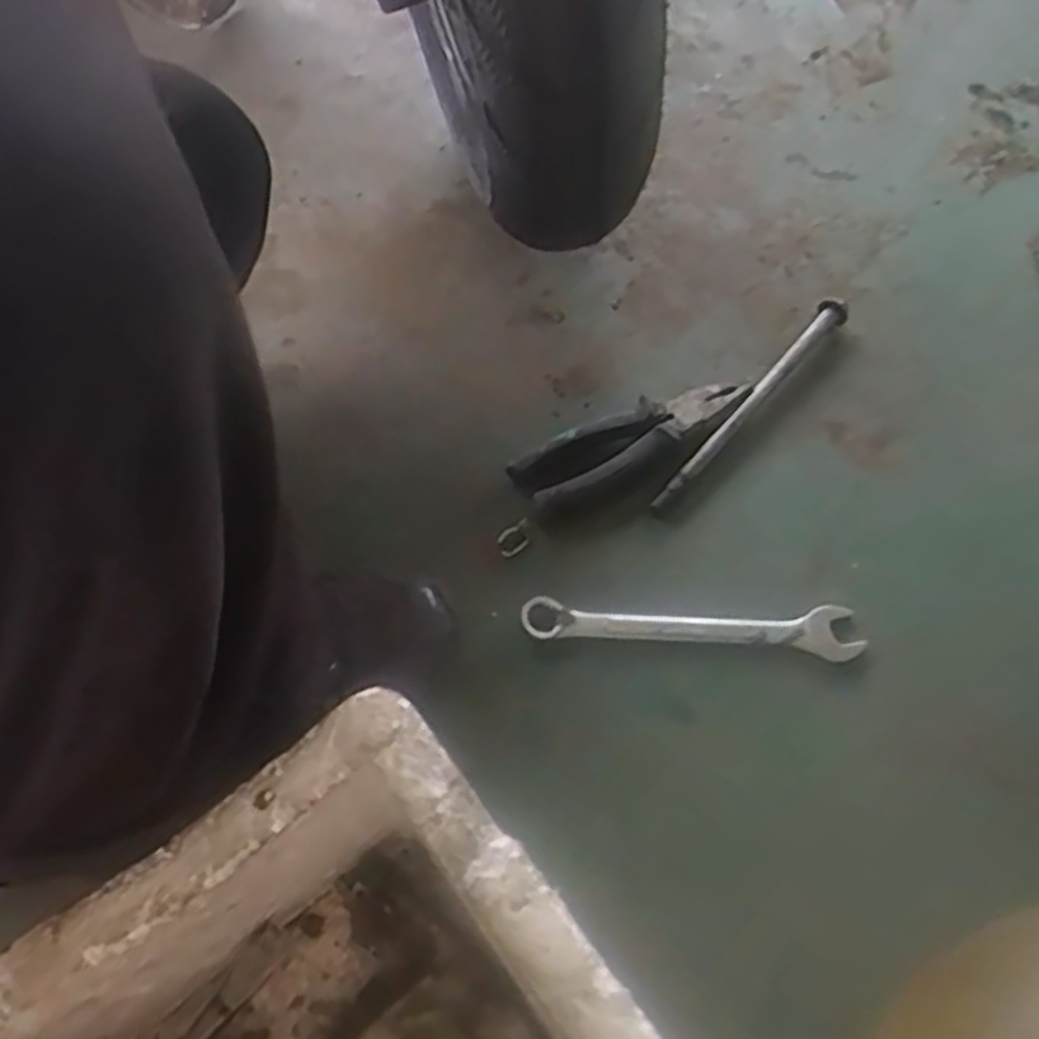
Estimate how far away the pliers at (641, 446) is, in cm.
59.0
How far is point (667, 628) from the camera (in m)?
0.53
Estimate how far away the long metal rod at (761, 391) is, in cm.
60.9
